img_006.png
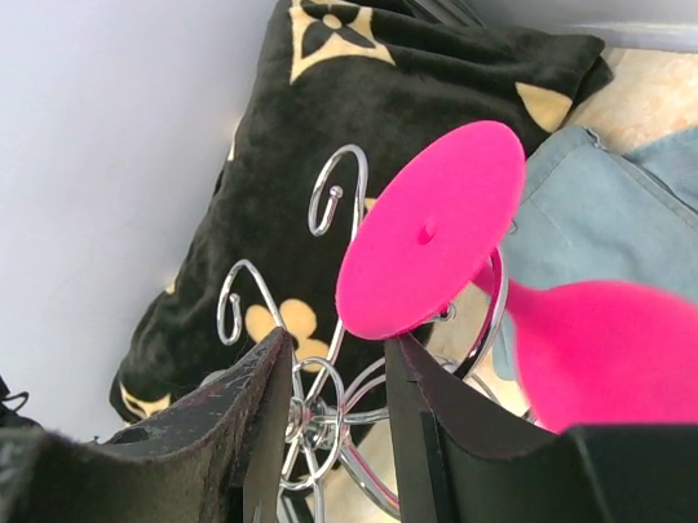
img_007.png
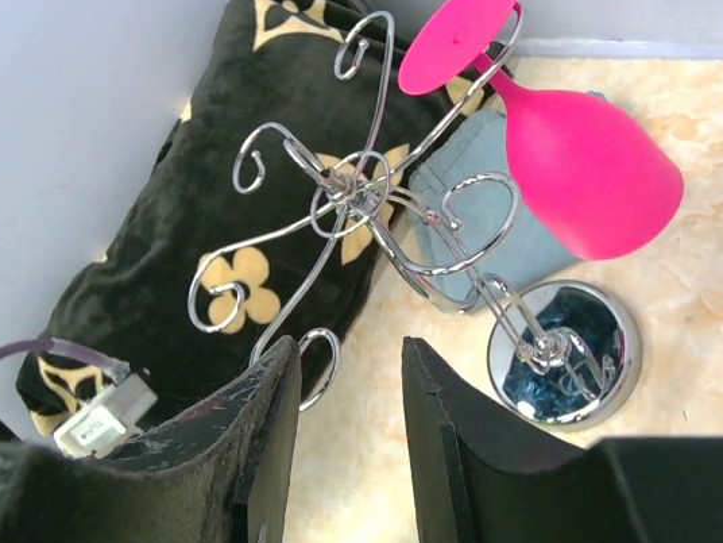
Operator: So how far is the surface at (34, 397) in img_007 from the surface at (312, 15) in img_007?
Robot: 0.607 m
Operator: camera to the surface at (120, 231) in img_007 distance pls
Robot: 0.693 m
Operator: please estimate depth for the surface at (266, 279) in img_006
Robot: 0.563 m
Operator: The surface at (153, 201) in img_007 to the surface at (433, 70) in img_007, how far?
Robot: 0.493 m
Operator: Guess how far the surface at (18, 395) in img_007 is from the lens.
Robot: 0.724 m
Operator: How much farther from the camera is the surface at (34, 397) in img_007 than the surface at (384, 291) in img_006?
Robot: 0.525 m
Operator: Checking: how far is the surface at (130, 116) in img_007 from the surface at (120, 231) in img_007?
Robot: 0.156 m
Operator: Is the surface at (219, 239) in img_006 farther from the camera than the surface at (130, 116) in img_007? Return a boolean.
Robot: False
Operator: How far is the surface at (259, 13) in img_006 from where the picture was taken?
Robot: 0.635 m
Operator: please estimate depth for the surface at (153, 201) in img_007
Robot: 0.657 m
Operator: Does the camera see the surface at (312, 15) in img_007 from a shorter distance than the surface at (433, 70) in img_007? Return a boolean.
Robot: False
